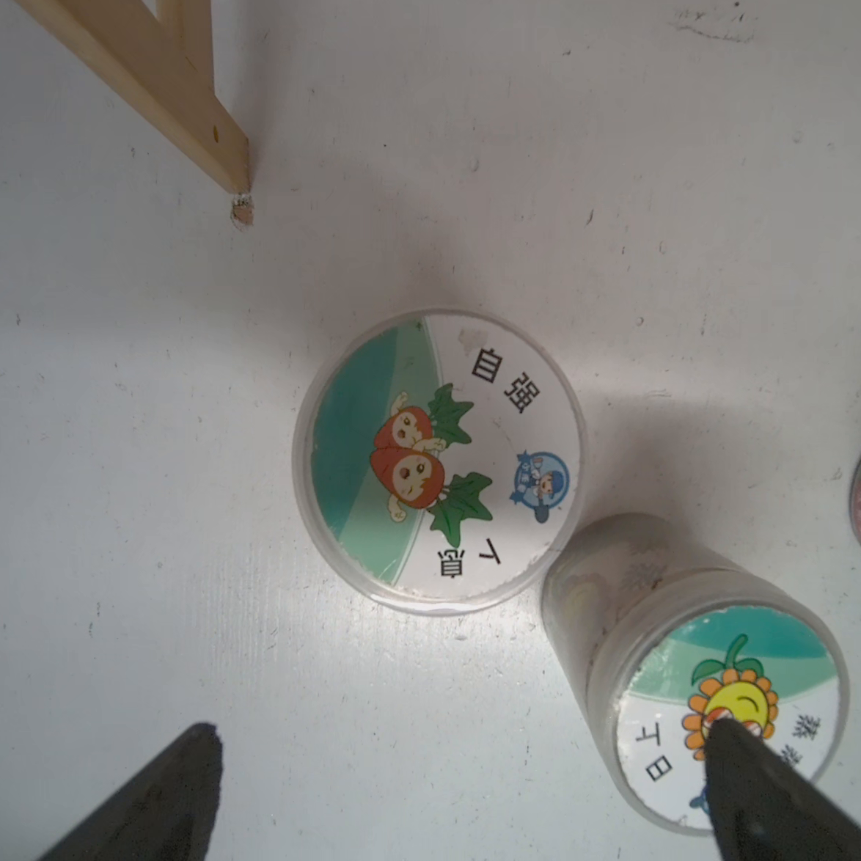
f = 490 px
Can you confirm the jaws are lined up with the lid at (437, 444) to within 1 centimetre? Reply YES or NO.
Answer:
NO
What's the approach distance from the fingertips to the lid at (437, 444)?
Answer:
Something like 5.9 centimetres.
